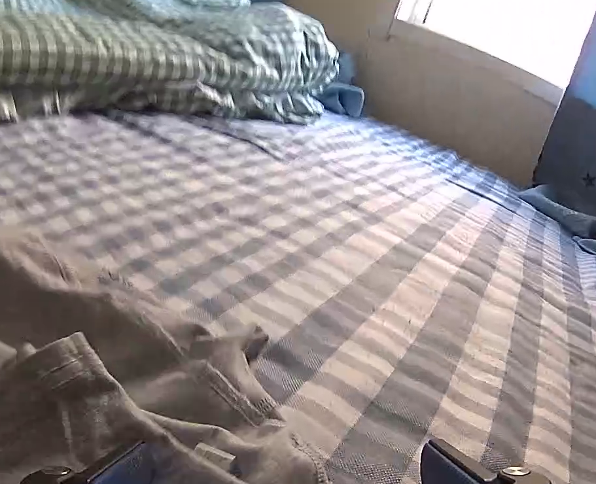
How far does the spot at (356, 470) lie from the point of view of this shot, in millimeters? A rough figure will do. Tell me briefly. Somewhere near 191 millimeters.
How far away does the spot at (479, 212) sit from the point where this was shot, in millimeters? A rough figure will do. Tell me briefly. Depth: 695 millimeters.
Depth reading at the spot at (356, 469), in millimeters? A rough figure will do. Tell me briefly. Depth: 192 millimeters.
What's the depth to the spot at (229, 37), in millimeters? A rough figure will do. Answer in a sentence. I'd estimate 717 millimeters.
